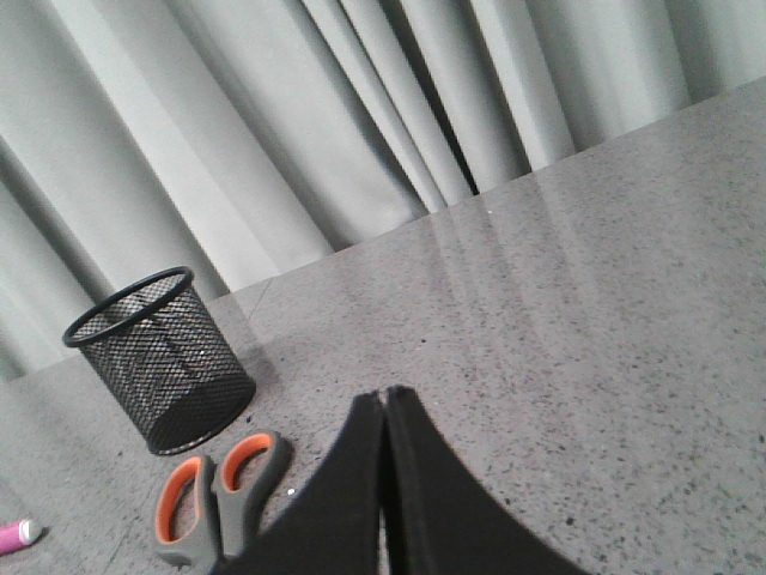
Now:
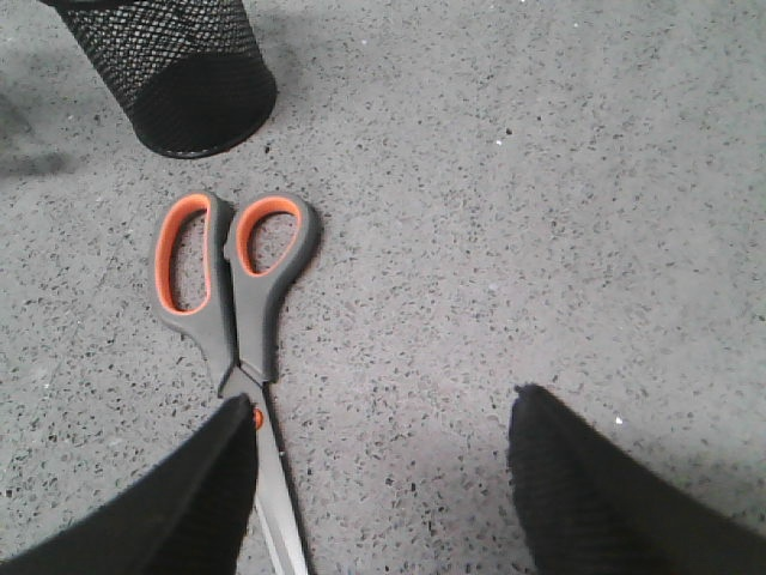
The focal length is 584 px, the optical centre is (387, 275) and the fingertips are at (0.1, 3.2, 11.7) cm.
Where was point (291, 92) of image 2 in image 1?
[266, 382]
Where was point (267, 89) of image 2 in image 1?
[247, 384]
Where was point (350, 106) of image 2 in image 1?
[309, 372]
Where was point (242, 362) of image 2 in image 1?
[226, 558]
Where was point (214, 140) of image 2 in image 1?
[208, 427]
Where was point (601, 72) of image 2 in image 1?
[479, 288]
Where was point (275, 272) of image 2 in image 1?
[252, 481]
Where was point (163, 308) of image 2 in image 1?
[161, 544]
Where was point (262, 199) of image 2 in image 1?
[241, 442]
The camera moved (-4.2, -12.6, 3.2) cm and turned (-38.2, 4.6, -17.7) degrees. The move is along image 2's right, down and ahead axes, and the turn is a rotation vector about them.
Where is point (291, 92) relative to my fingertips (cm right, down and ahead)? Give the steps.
Match in image 1: (266, 382)
Lens distortion: small
Without the rotation = (266, 382) rotated by (38.2, -4.6, 17.7) degrees = (232, -90)
Parallax in y = -90 - 92 = -182 px
Pixels from centre = -90 - 275 = -365 px
Depth = (focal length * move down - pixels from centre * move ahead) / parallax = (584 * (-12.6) - (-365) * 3.2) / (-182) = (-7358.4 - (-1168)) / (-182) = -6190.4 / (-182) = 34.0 cm
Right of the camera ≈ -5.6 cm
Down from the camera ≈ -10.5 cm
From the fingertips = (right, down, depth) - fingertips = (-5.6, -10.5, 34.0) - (0.1, 3.2, 11.7) = (-5.7, -13.7, 22.3) cm
If I closed now, would that point be between the fingertips? no
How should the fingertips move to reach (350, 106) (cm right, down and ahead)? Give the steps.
Match in image 1: (309, 372)
Lens distortion: small
Without the rotation = (309, 372) rotated by (38.2, -4.6, 17.7) degrees = (283, -85)
Parallax in y = -85 - 106 = -191 px
Pixels from centre = -85 - 275 = -360 px
Depth = (focal length * move down - pixels from centre * move ahead) / parallax = (584 * (-12.6) - (-360) * 3.2) / (-191) = (-7358.4 - (-1152)) / (-191) = -6206.4 / (-191) = 32.5 cm
Right of the camera = (x - centre x) * depth / focal length = (350 - 387) * 32.5 / 584 = -2.1 cm
Down from the camera = (y - centre y) * depth / focal length = (106 - 275) * 32.5 / 584 = -9.4 cm
From the fingertips = (right, down, depth) - fingertips = (-2.1, -9.4, 32.5) - (0.1, 3.2, 11.7) = (-2.2, -12.6, 20.8) cm
If I closed now, would that point be between the fingertips? no
